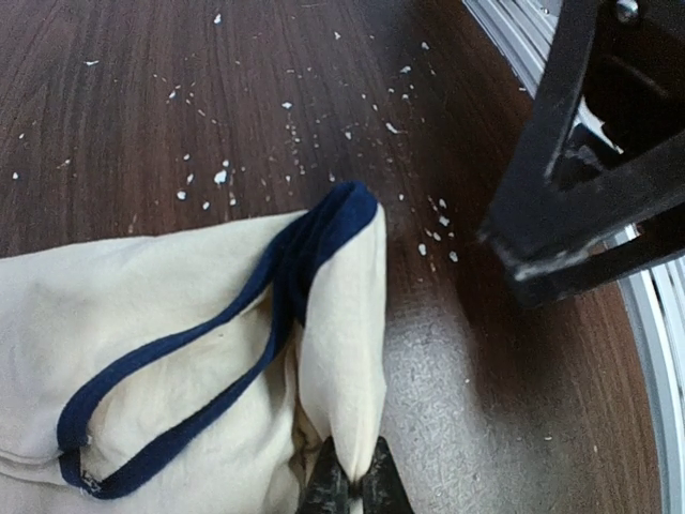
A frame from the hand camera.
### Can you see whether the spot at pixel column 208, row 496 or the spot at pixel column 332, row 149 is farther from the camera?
The spot at pixel column 332, row 149

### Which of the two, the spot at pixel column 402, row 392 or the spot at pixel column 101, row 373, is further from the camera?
The spot at pixel column 402, row 392

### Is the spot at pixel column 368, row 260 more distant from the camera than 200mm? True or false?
False

